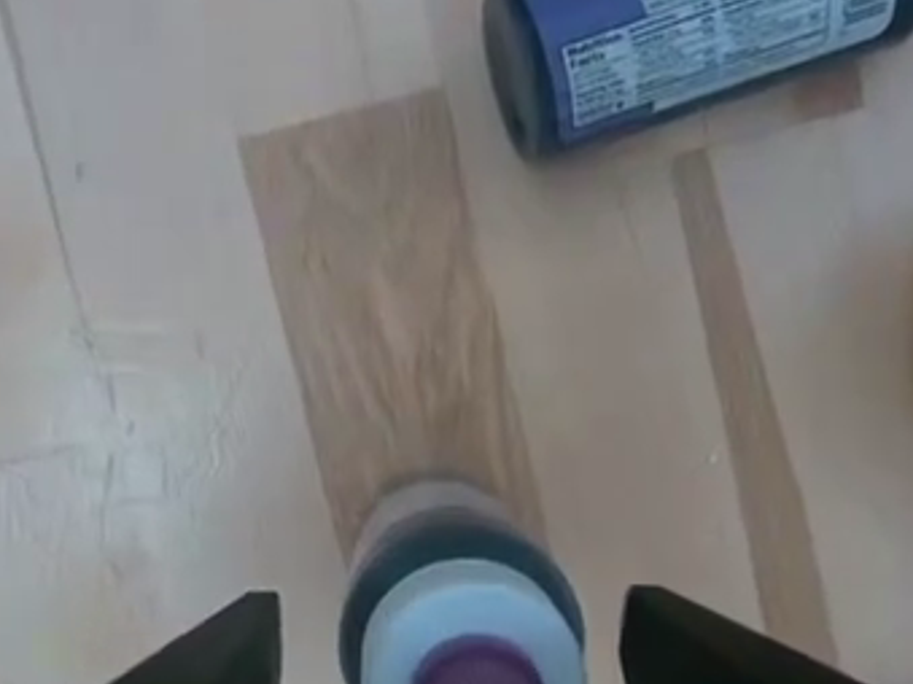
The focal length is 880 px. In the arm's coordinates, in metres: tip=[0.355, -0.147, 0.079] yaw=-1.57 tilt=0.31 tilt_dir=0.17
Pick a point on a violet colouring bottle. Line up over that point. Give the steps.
Violet colouring bottle: at (456, 642)
Going straight down, the gripper lands at: (463, 626)
Offset right in the image ≈ -0.001 m
Offset up in the image ≈ 0.000 m
Image right, in the arm's axes = (cos(yaw), sin(yaw)) = (cos(-1.57), sin(-1.57)) = (0.001, -1.000)
Image up, in the arm's axes = (-sin(yaw), cos(yaw)) = (1.000, 0.001)
Move = offset right × image right + offset up × image up = -0.001 × (0.001, -1.000) + 0.000 × (1.000, 0.001) = (0.000, 0.001) m
Goal = tip + move = (0.355, -0.147) + (0.000, 0.001) = (0.355, -0.146) m
Distance to move = √(0.000² + 0.001²) = 0.001 m
Already lined up (within 0.02 m)? 0.001 < 0.02, so yes
